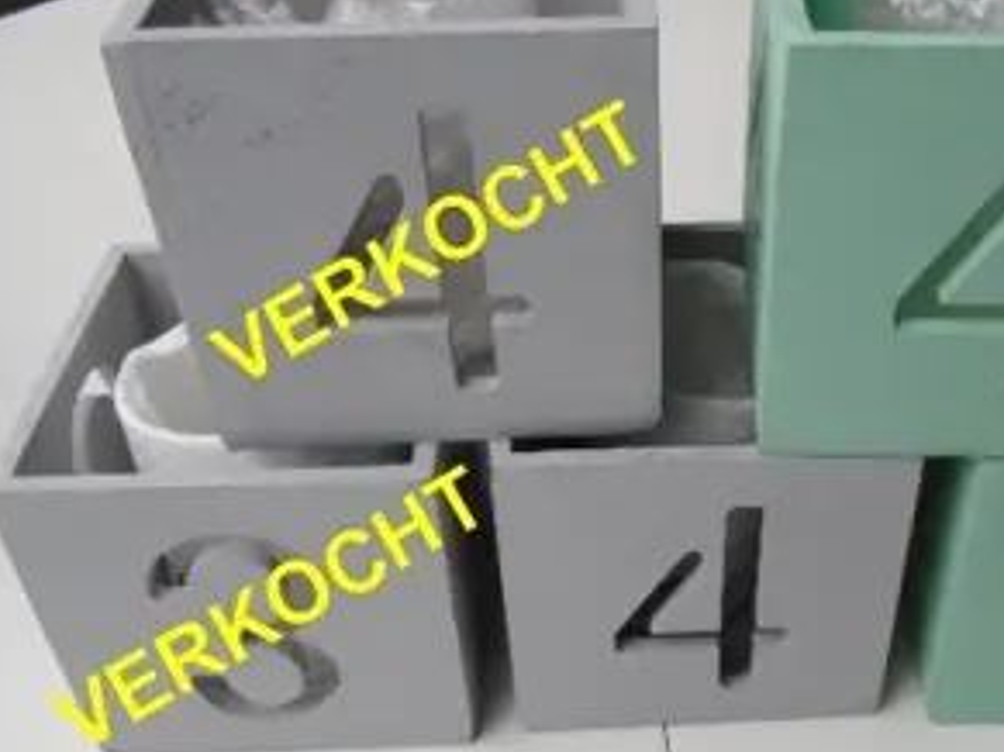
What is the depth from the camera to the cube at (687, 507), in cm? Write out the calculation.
Opposite edges: (709, 222), (709, 720)
True size across the line of sight ≈ 17.1 cm
Apparent size = 720 − 222 = 498 px
Focal length ≈ 1240 px
Depth = focal length × true size ÷ apparent size = 1240 × 17.1 ÷ 498 = 42.6 cm
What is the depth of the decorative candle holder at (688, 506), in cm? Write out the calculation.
Opposite edges: (707, 224), (704, 721)
True size across the line of sight ≈ 17.0 cm
Apparent size = √((707 − 704)² + (721 − 224)²) = 497 px
Depth = focal length × true size ÷ apparent size = 1240 × 17.0 ÷ 497 = 42.4 cm
